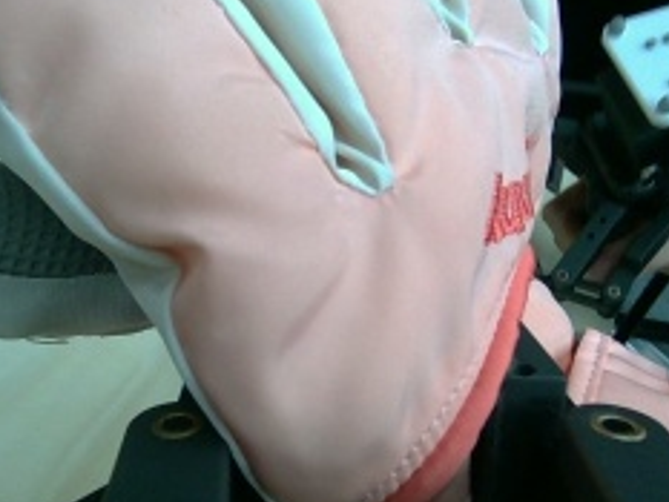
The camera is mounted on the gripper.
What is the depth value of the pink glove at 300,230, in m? 0.07 m
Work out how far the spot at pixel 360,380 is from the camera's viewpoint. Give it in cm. 7 cm
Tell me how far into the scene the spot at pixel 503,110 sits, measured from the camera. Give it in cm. 9 cm
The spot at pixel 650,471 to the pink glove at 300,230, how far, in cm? 4 cm
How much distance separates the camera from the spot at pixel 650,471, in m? 0.06 m
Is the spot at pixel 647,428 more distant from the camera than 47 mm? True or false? true
